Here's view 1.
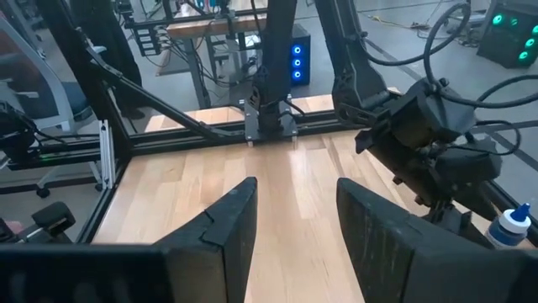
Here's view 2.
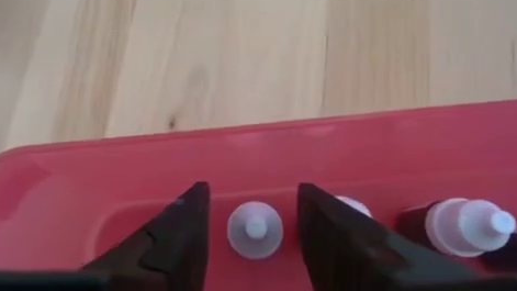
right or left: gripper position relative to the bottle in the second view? Left
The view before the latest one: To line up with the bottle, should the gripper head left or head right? Right
